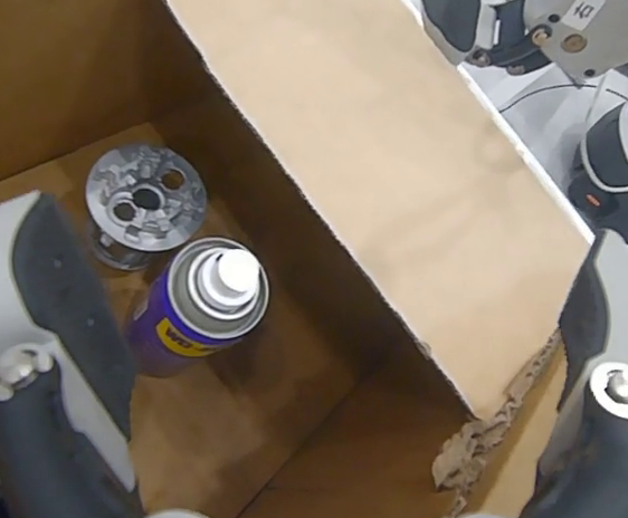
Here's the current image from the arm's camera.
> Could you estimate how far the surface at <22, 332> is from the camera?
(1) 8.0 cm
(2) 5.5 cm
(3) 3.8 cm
1
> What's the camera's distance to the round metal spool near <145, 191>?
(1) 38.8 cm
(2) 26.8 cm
2
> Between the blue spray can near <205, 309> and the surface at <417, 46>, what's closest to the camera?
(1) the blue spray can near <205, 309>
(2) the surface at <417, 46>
1
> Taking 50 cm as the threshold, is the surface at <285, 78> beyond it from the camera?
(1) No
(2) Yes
1
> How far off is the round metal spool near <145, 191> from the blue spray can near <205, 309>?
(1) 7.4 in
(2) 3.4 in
2
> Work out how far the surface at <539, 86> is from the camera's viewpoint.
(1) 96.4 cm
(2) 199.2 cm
2
